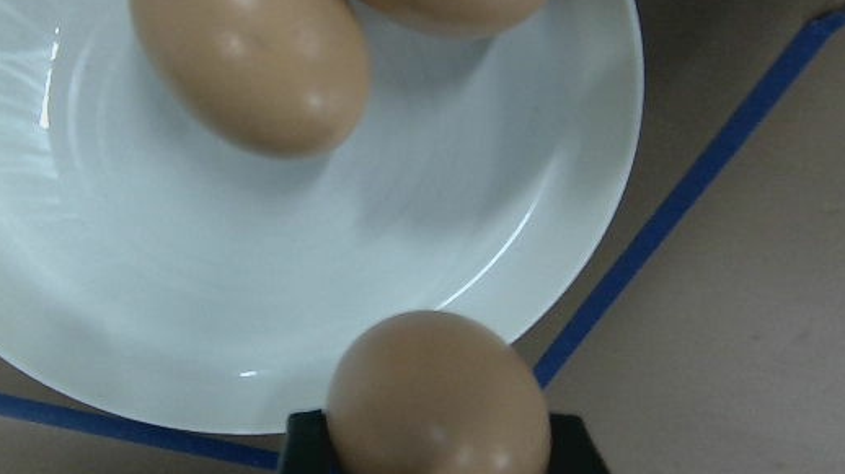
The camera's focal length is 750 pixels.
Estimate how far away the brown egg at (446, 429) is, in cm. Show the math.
True size: about 4.0 cm
Endpoints: (340, 460), (544, 402)
Size in the image = sqrt((544 - 340)^2 + (460 - 402)^2) = 212 px
Distance from the camera = focal length * true size / size in the image = 750 * 4.0 / 212 = 14.2 cm
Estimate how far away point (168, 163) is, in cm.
20.0
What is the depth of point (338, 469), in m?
0.15
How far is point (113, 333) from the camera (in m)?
0.23
